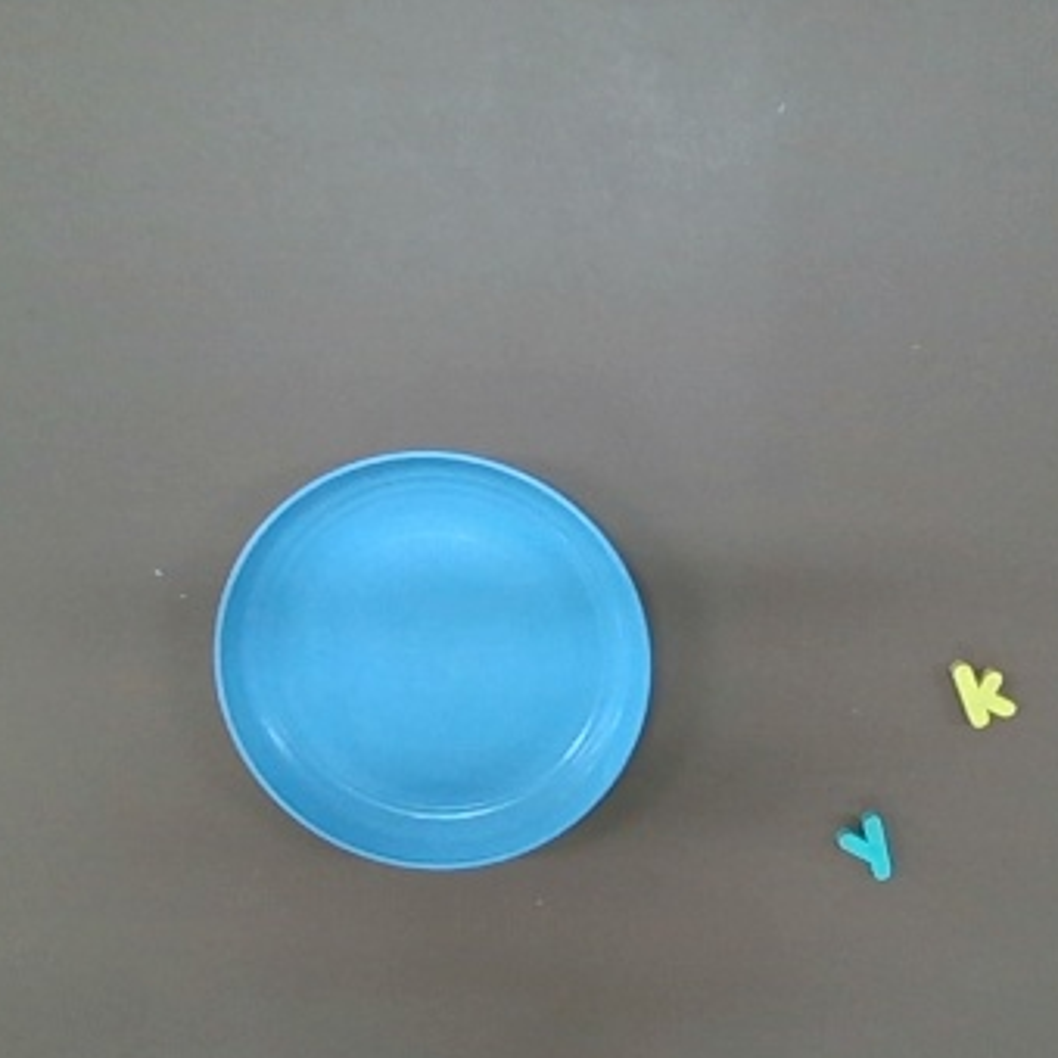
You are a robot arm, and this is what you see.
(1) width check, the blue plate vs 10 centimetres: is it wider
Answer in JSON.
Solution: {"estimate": true}
